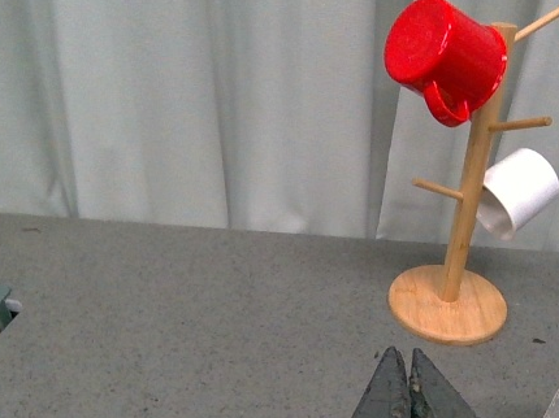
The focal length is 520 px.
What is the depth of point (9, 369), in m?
0.46
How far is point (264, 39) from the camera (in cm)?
55.4
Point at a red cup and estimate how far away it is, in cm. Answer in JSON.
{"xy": [446, 56], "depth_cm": 36.5}
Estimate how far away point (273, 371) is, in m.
0.48
